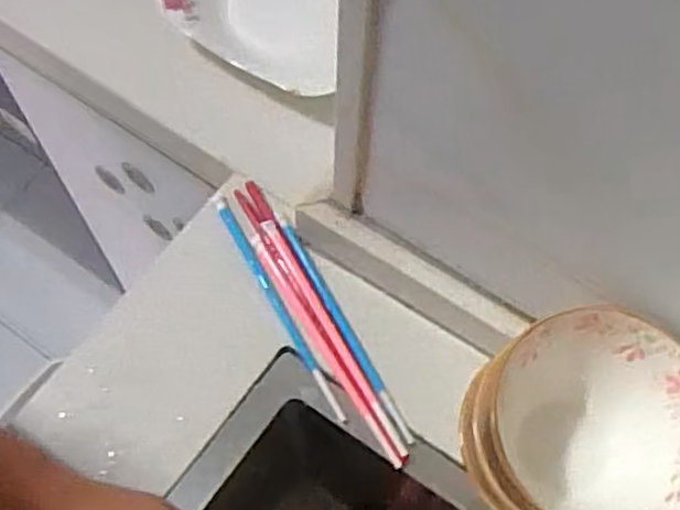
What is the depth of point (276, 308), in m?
0.53
